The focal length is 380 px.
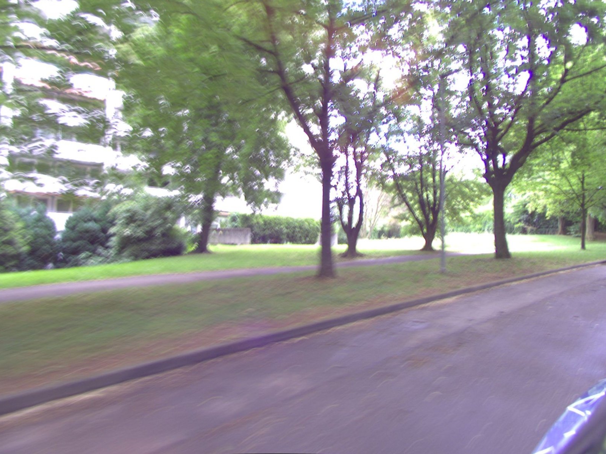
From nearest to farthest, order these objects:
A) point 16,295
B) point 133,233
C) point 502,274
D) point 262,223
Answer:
point 16,295
point 502,274
point 133,233
point 262,223

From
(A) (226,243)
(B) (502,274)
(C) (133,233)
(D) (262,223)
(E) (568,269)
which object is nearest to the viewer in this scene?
(B) (502,274)

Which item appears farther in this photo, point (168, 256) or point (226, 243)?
point (226, 243)

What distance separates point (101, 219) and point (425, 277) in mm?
18220

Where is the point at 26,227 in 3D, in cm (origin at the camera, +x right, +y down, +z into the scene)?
(-1380, 6, 1791)

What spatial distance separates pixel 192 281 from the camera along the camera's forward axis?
1025 centimetres

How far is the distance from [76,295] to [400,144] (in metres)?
24.4

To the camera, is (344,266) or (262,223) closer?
(344,266)

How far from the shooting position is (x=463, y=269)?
12.6m

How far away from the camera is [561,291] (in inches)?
346

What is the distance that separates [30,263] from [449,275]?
18824mm

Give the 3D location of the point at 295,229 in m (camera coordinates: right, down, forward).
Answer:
(-0.67, 0.17, 32.29)

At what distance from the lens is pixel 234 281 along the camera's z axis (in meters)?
10.2

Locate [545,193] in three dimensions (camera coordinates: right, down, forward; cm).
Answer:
(1565, -210, 2542)

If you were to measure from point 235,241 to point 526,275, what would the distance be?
20844mm

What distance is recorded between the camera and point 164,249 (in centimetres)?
1974

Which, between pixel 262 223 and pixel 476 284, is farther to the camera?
pixel 262 223

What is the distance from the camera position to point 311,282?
9187mm

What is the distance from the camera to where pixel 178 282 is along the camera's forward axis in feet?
34.9

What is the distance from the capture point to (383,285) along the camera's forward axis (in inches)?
347

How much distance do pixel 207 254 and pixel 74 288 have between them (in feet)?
36.3

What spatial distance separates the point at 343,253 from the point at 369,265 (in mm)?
5524

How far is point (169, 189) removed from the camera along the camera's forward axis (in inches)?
807
